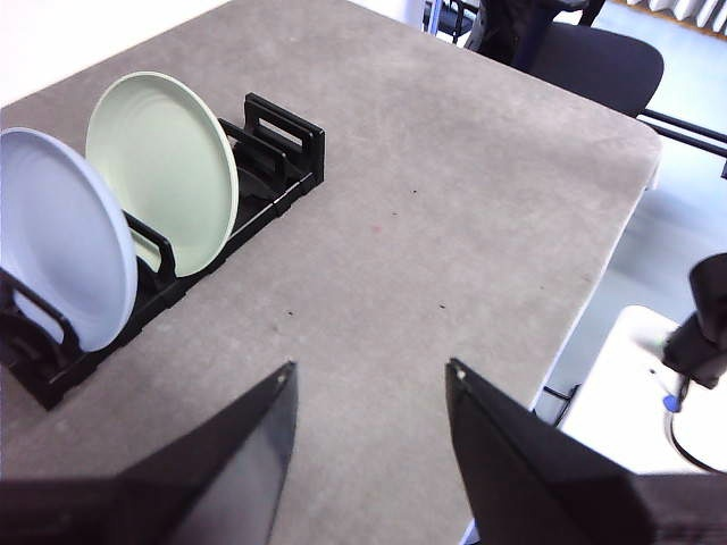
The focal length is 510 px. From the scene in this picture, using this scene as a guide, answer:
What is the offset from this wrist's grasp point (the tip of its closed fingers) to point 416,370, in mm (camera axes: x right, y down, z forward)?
(44, 70, 380)

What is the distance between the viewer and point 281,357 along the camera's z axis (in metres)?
0.510

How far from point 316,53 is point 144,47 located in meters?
0.275

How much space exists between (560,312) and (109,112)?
0.519 metres

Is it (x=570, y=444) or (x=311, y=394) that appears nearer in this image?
(x=570, y=444)

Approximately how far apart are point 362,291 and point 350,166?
0.213 m

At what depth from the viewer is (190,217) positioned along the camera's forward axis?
53.4 centimetres

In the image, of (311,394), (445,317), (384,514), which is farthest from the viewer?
(445,317)

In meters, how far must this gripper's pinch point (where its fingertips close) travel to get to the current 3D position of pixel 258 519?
0.044

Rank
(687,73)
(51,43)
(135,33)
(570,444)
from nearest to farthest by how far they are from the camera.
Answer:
(570,444), (51,43), (135,33), (687,73)

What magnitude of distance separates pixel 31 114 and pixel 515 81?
73.0cm

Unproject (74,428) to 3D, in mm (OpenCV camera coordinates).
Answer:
(-259, 136, 451)

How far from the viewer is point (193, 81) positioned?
0.789 m

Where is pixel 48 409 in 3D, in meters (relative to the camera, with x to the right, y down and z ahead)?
(-0.286, 0.120, 0.458)

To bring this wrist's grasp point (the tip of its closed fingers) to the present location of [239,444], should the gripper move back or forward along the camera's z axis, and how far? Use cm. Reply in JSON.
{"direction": "back", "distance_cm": 4.3}

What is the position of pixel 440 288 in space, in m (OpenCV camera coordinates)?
(0.076, 0.018, 0.579)

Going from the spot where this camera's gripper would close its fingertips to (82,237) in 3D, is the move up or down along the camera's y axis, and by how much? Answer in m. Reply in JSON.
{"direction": "up", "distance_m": 0.058}

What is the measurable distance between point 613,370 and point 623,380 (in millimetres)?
13

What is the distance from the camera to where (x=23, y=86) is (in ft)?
2.387

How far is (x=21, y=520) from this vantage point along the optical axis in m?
0.052

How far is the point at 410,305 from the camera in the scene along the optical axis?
56.1 cm

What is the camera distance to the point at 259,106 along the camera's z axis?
0.637 metres

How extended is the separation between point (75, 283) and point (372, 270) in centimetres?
29.4

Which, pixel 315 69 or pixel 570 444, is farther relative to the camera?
pixel 315 69

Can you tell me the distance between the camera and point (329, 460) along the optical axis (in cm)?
45.1

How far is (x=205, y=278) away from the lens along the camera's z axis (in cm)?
56.3
